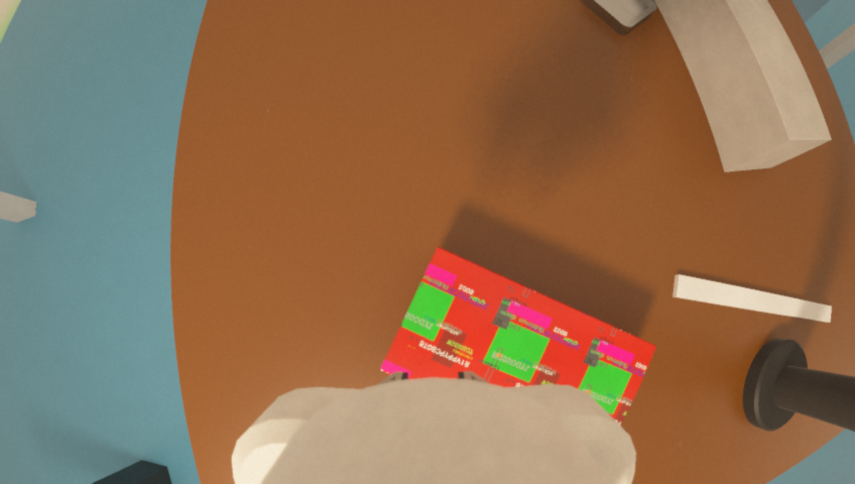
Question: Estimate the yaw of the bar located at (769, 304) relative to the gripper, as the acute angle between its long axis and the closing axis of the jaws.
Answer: 11°

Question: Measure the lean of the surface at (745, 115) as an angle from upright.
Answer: 0°

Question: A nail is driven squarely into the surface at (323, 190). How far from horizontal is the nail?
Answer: 90°

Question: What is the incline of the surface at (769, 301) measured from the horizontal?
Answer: 0°

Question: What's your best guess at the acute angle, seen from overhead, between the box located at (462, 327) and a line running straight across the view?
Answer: 25°

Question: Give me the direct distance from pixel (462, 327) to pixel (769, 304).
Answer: 0.30 m

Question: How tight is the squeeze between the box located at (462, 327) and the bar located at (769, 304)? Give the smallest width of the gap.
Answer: 0.05 m

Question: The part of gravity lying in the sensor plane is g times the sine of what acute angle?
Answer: 8°

